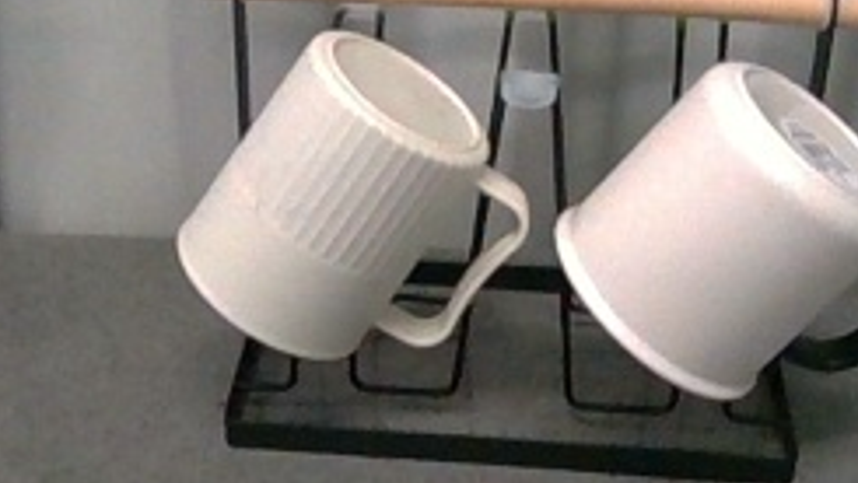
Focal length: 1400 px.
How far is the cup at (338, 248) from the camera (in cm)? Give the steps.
Real size ≈ 11.3 cm
Endpoints: (271, 343), (451, 93)
Size in the image = sqrt((451 - 271)^2 + (343 - 93)^2) = 308 px
Distance from the camera = focal length * real size / size in the image = 1400 * 11.3 / 308 = 51.4 cm
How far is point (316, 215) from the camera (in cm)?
48.2
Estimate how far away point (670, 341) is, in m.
0.482
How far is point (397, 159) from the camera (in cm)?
47.0
